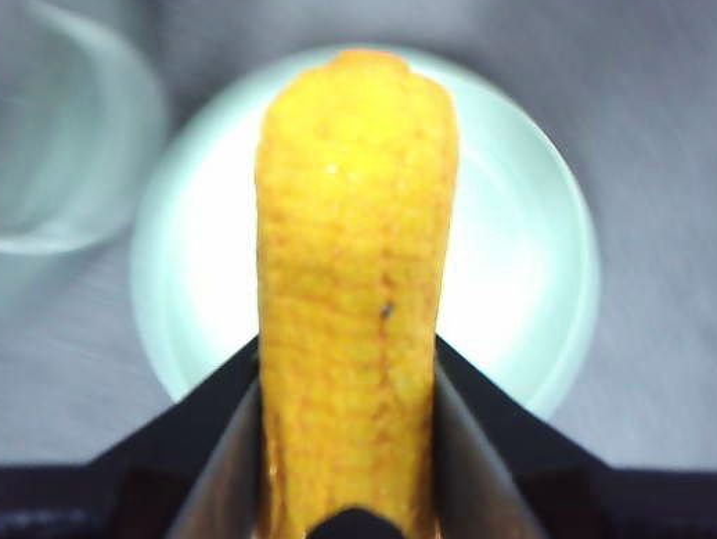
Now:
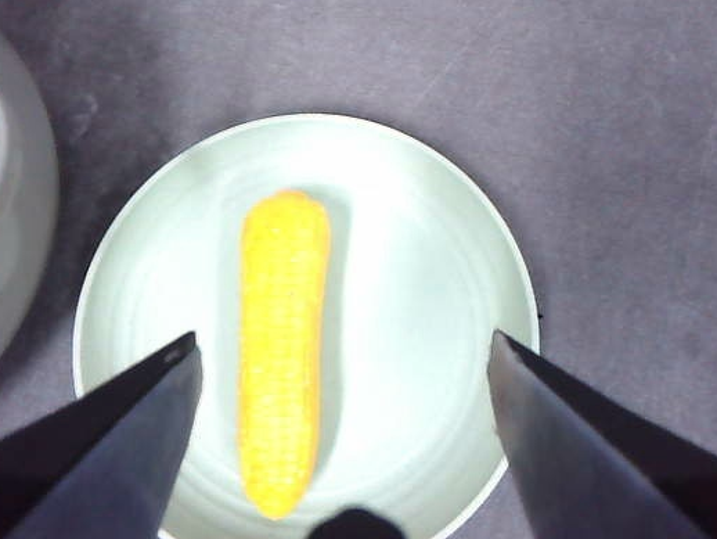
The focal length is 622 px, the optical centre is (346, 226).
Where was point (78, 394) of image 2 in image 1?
[142, 299]
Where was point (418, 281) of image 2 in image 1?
[485, 226]
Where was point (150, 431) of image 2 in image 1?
on the gripper
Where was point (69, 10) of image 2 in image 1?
out of view
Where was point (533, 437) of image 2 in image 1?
on the gripper
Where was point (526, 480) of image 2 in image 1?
on the gripper
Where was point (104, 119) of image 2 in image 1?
out of view
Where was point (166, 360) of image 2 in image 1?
on the gripper
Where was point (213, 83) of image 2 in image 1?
out of view
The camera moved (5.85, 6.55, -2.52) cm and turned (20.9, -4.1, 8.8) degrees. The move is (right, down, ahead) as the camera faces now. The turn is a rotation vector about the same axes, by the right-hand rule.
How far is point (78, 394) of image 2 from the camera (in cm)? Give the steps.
Same point in image 1: (142, 299)
Lens distortion: small
With the camera's turn undone = (142, 299) rotated by (-20.9, 4.1, -8.8) degrees = (201, 578)
Shift in y = 578 - 394 = 184 px
Pixels from centre = 578 - 226 = 352 px
Depth = (focal length * move down - pixels from centre * move ahead) / shift = (622 * 6.55 - 352 * (-2.52)) / 184 = (4074.1 - (-887.04)) / 184 = 4961.14 / 184 = 27.0 cm
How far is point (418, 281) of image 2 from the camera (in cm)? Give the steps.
Same point in image 1: (485, 226)
Lens distortion: small
With the camera's turn undone = (485, 226) rotated by (-20.9, 4.1, -8.8) degrees = (560, 437)
Shift in y = 437 - 281 = 156 px
Pixels from centre = 437 - 226 = 211 px
Depth = (focal length * move down - pixels from centre * move ahead) / shift = (622 * 6.55 - 211 * (-2.52)) / 156 = (4074.1 - (-531.72)) / 156 = 4605.82 / 156 = 29.5 cm
